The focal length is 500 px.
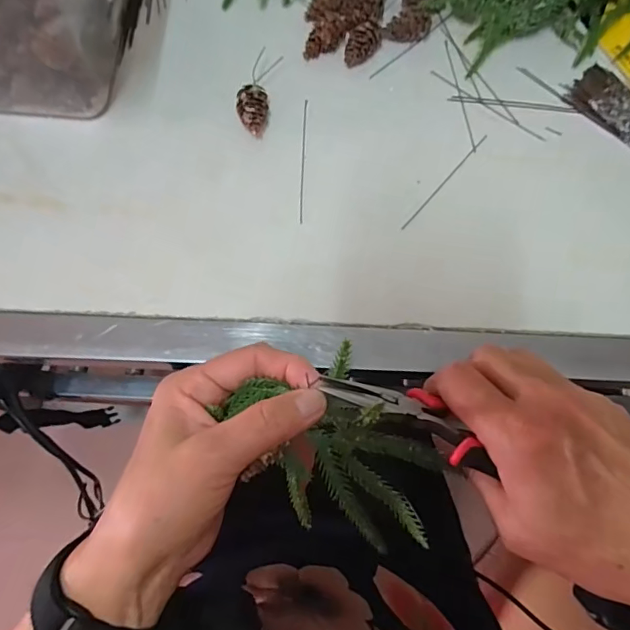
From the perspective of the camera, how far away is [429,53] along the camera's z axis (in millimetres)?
384

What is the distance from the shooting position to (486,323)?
12.88 inches

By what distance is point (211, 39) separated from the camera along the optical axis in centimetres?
38.7

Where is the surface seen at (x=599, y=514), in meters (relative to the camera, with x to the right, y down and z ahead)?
(0.112, 0.079, 0.197)

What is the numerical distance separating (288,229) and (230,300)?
64 millimetres

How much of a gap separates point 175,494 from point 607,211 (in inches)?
13.21

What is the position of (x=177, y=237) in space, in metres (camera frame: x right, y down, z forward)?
(-0.098, -0.055, 0.355)

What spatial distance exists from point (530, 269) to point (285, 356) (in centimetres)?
19.2

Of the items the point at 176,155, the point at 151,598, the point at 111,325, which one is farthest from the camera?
the point at 176,155

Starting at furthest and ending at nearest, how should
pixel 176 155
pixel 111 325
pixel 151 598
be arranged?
pixel 176 155, pixel 111 325, pixel 151 598

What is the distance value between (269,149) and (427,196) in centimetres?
11.9

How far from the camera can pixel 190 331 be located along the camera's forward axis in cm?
32.3

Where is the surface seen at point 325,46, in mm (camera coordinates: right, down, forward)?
(8, -200, 371)

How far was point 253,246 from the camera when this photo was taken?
34.5cm

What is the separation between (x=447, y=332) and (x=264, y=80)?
22.8cm

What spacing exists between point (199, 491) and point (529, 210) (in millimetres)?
285

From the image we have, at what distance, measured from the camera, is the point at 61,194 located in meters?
0.36

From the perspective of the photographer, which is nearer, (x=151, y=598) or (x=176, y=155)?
(x=151, y=598)

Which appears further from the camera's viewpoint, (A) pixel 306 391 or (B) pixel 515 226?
(B) pixel 515 226

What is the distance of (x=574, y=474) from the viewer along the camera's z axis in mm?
204

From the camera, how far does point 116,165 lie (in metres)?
0.36

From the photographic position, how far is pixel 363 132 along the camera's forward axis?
366 millimetres
